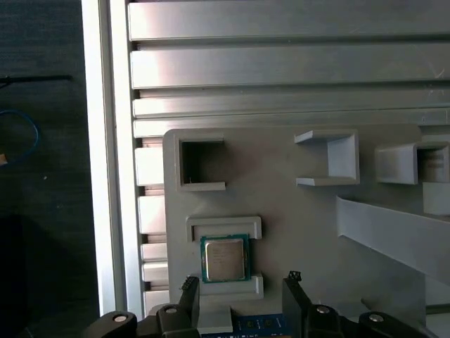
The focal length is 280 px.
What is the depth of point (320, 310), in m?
0.111
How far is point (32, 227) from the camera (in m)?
1.055
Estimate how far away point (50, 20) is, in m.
1.060
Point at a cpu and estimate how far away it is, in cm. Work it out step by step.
Position in the image: (225, 258)
Edges: (201, 259), (250, 257)
Apparent size = √((250 - 201)² + (259 - 257)²) = 49 px
Real size ≈ 3.8 cm
Depth = focal length · real size / apparent size = 280 · 3.8 / 49 = 21.7 cm
